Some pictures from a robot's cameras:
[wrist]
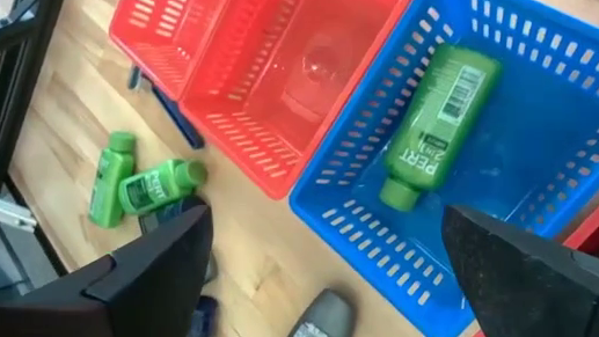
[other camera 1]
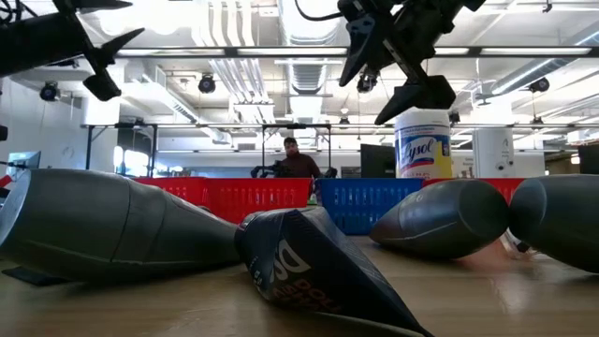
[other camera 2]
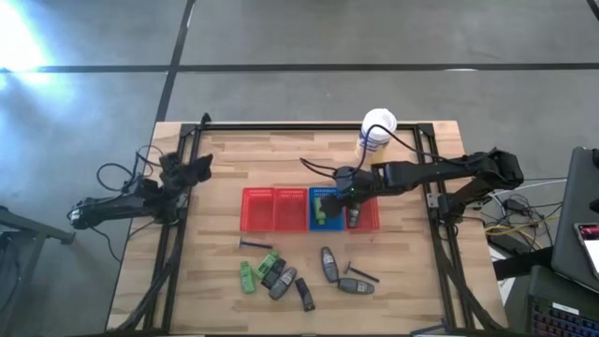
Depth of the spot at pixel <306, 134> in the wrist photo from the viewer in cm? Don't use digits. twenty-eight centimetres
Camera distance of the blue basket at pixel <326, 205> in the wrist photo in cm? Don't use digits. twenty-three centimetres
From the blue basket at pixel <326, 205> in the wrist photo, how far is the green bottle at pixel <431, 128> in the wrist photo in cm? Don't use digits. eight centimetres
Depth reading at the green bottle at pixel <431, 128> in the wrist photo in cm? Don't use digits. twenty-one centimetres
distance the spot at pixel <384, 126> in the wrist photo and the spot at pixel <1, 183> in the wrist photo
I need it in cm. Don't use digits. fifty-eight centimetres
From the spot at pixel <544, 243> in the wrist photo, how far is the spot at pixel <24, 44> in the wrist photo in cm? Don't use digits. fifty-nine centimetres
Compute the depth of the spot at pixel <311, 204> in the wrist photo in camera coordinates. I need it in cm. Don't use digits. twenty-three centimetres
